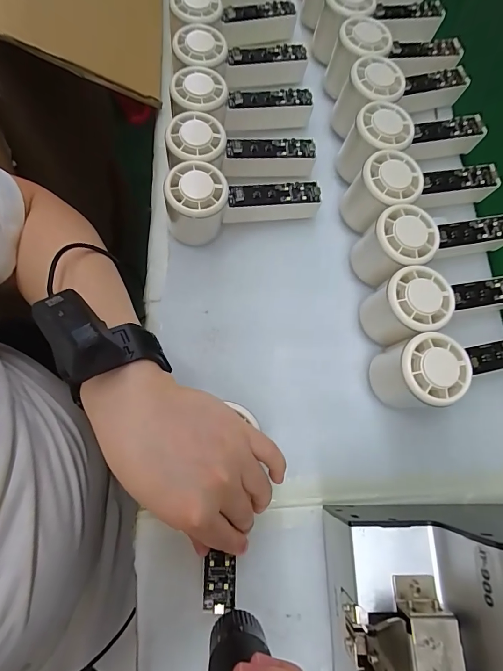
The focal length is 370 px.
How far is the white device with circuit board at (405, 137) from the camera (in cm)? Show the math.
Edges: (335, 163), (484, 125)
True span ≈ 15.7 cm
Apparent span = √((484 − 335)² + (163 − 125)²) = 154 px
Distance = focal length × true span / apparent span = 370 × 15.7 / 154 = 37.7 cm
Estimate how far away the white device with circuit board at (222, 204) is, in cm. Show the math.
Edges: (166, 210), (316, 183)
True span ≈ 14.7 cm
Apparent span = √((316 − 166)² + (210 − 183)²) = 152 px
Distance = focal length × true span / apparent span = 370 × 14.7 / 152 = 35.8 cm
